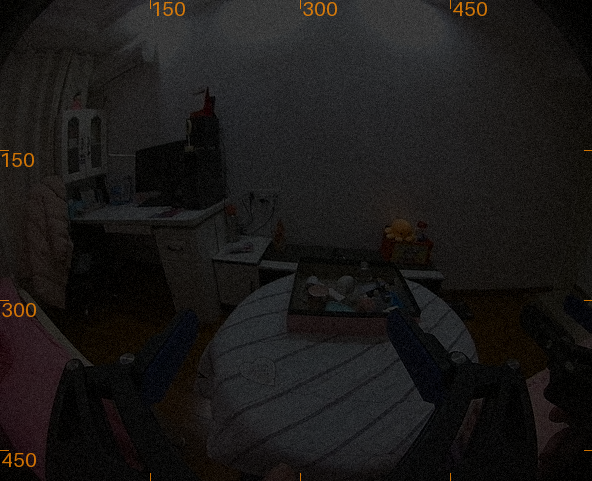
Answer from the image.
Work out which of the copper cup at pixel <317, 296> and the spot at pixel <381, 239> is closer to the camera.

copper cup at pixel <317, 296>

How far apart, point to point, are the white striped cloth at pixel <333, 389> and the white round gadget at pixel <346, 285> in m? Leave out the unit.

0.25

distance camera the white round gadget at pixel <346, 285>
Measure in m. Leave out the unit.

0.50

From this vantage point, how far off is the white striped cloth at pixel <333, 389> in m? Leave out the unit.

0.31

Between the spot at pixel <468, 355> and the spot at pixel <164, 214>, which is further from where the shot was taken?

spot at pixel <164, 214>

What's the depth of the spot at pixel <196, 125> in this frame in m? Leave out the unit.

1.18

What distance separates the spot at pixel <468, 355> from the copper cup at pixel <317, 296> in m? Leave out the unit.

0.37

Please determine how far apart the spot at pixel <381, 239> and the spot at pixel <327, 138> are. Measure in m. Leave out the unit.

0.80

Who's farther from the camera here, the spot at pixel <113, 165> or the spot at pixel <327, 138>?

spot at pixel <113, 165>

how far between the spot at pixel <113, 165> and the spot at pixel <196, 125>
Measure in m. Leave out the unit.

1.31

